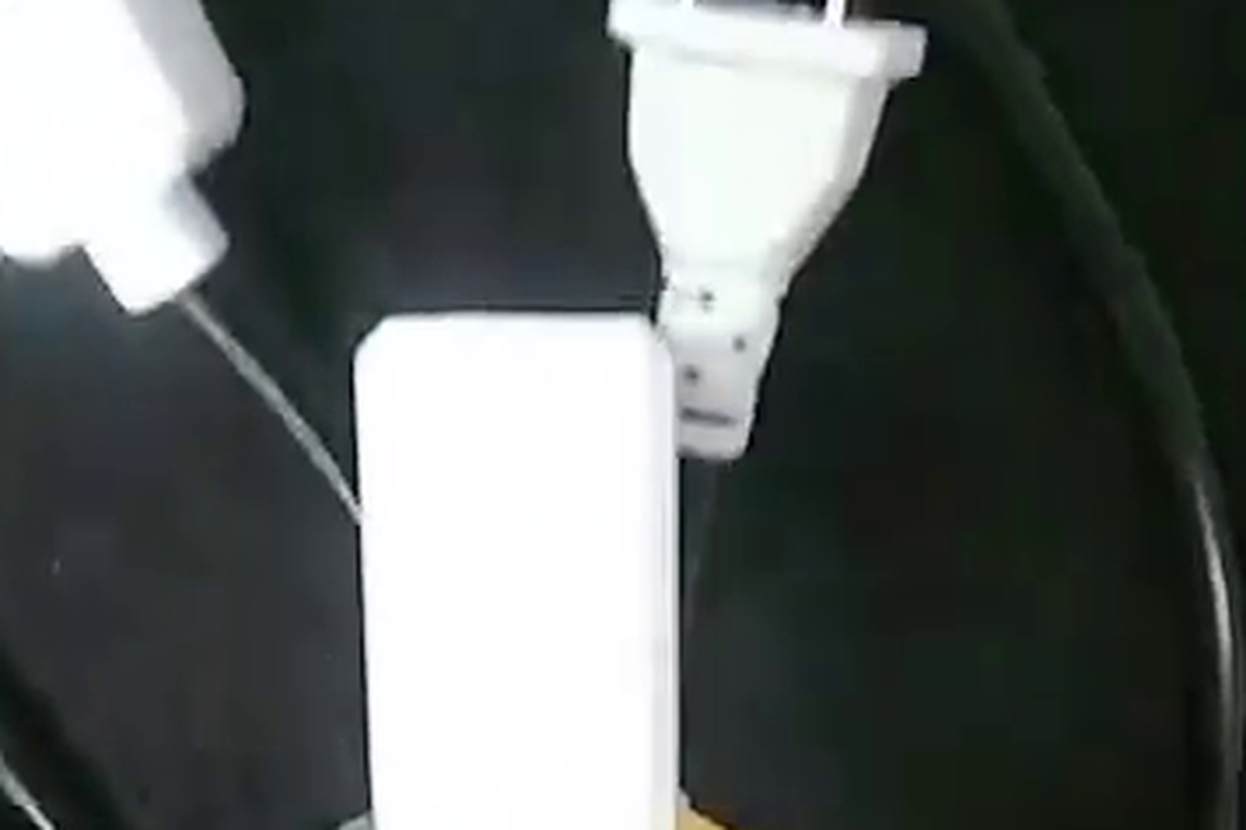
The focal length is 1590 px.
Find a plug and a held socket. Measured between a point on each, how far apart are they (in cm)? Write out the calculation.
Plug: at (768, 99), depth ~ 12.1 cm
Held socket: at (519, 621), depth ~ 11.2 cm
Gap in the image plane ~ 4.4 cm
Depth gap = 12.1 - 11.2 = 0.9 cm
Total distance = sqrt(gap in the image plane**2 + depth gap**2) = sqrt(4.4**2 + 0.9**2) = 4.5 cm
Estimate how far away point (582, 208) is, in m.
0.135
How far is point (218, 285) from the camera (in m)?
0.139
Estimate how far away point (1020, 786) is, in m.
0.155
